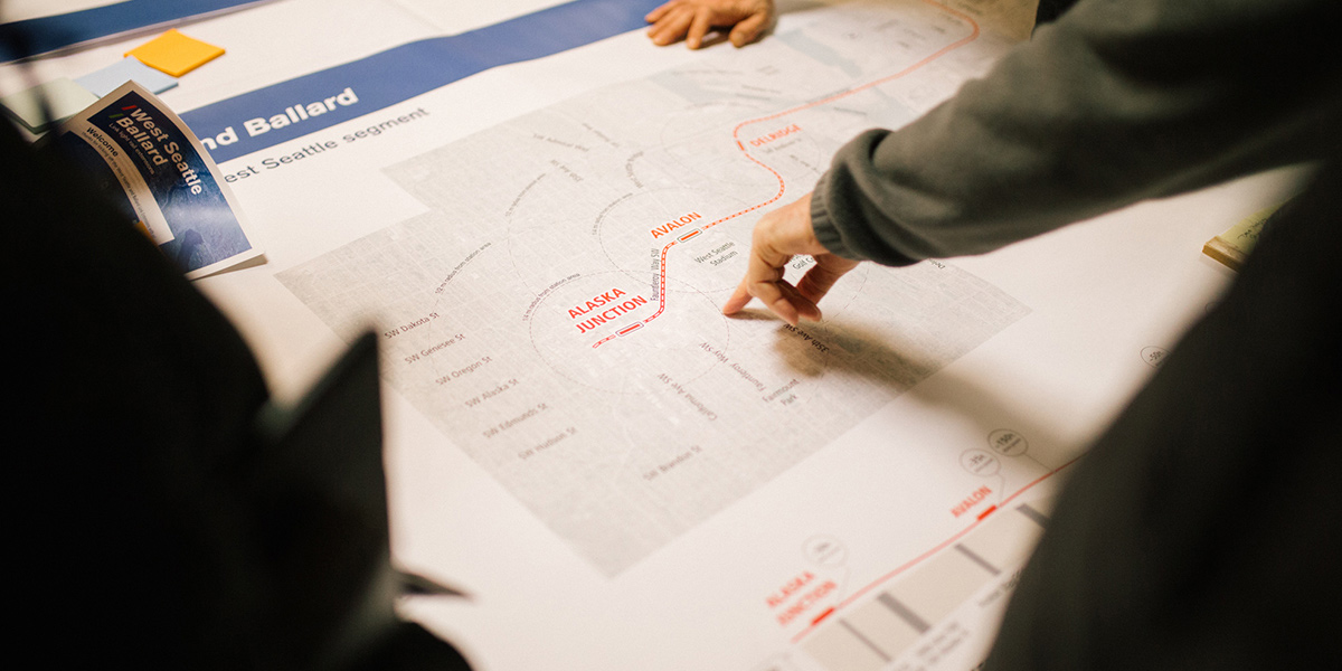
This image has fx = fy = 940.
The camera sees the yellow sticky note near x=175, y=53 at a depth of 85 cm.
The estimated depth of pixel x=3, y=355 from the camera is 24 cm.
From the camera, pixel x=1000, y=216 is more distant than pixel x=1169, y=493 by 15 cm.
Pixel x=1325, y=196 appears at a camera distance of 30 cm.
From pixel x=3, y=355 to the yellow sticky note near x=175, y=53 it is 72 cm.
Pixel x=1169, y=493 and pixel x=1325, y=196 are 11 cm apart.
